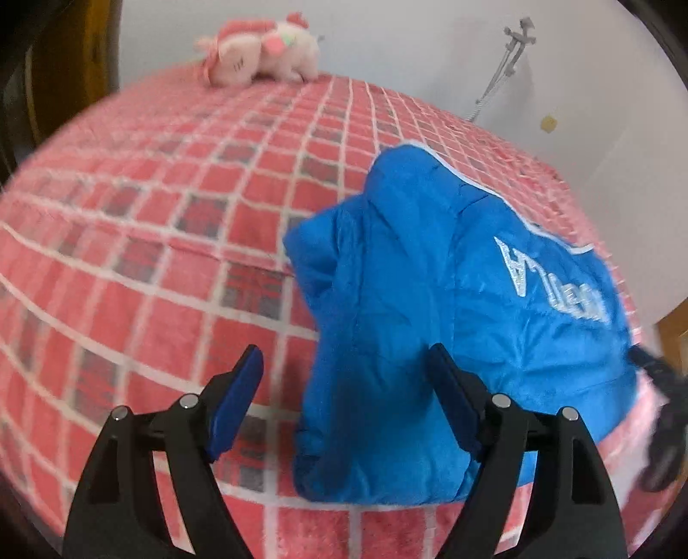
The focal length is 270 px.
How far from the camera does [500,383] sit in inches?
4.91

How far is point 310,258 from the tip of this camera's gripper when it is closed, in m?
0.059

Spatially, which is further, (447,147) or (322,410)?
(447,147)

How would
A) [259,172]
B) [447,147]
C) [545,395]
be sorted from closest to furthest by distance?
[545,395]
[259,172]
[447,147]

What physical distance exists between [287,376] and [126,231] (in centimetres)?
16.9

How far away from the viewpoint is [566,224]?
1.444ft

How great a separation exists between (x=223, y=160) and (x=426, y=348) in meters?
0.248

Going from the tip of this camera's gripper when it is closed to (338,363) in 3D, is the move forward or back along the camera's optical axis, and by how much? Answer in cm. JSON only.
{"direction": "back", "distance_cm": 1.9}

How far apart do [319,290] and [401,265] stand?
0.048 metres

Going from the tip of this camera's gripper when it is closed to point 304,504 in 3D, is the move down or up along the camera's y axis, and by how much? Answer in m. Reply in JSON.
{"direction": "down", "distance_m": 0.076}

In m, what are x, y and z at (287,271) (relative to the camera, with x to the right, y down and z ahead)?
(-0.038, -0.007, 0.173)

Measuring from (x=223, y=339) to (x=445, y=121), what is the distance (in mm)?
694

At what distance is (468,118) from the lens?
82.7 centimetres

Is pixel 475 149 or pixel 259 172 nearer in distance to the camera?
pixel 259 172

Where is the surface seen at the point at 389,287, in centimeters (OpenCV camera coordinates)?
(2.3, 0.2, 13.2)

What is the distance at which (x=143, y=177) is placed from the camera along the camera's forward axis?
0.187 meters

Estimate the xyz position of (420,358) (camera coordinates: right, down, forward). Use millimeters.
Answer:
(36, 36, 116)

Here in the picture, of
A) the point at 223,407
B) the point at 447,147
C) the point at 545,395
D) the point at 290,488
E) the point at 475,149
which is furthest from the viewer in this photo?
the point at 475,149

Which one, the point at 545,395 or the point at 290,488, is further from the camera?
the point at 545,395

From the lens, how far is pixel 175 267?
15.0cm

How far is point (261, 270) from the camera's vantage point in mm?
168

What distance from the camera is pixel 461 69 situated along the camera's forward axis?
0.792 metres

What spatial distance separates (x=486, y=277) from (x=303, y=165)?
0.204 meters

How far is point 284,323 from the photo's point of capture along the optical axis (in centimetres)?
15.2

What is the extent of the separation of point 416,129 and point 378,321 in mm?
456

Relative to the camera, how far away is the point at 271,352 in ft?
0.459

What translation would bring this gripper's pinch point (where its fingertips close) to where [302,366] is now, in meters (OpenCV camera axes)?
(-0.023, 0.012, 0.010)
